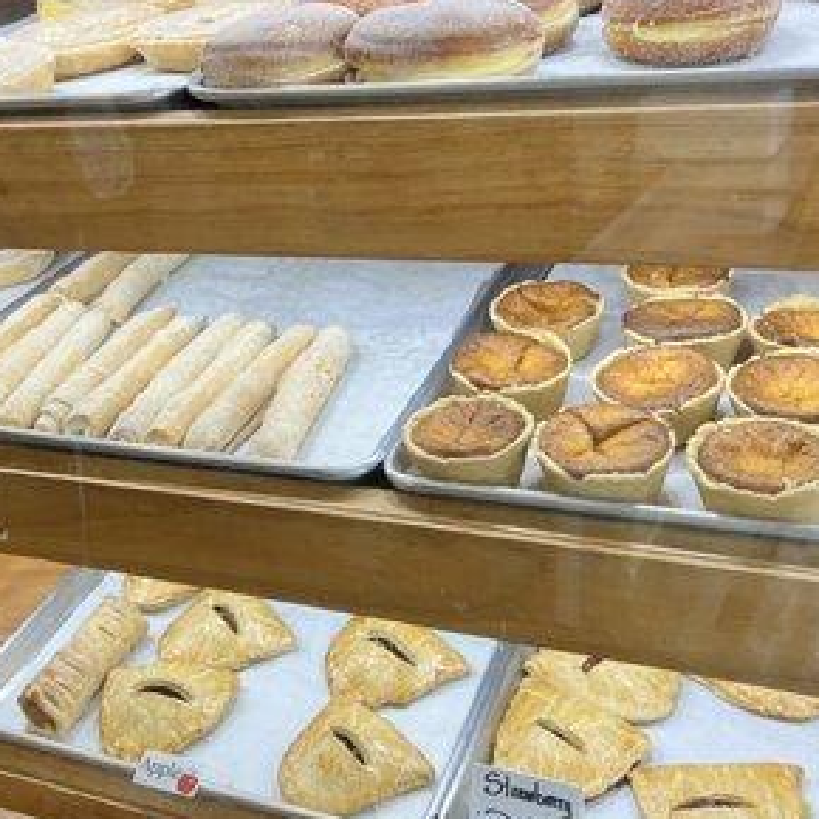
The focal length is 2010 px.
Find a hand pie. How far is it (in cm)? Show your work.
Location: (566, 738)
Opposite edges: (504, 718), (639, 761)
Span in the image = √((639 - 504)² + (761 - 718)²) = 142 px
Actual span ≈ 9.5 cm
Distance from the camera = focal length × actual span / span in the image = 2010 × 9.5 / 142 = 134.5 cm
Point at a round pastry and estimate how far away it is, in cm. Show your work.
Location: (447, 40)
Opposite edges: (345, 46), (543, 35)
Span in the image = √((543 - 345)² + (46 - 35)²) = 198 px
Actual span ≈ 10.8 cm
Distance from the camera = focal length × actual span / span in the image = 2010 × 10.8 / 198 = 109.6 cm
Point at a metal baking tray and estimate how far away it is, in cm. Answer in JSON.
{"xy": [783, 57], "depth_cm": 102.4}
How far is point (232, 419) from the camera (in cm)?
131.0
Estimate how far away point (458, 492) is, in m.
1.169
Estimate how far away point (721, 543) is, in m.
1.095
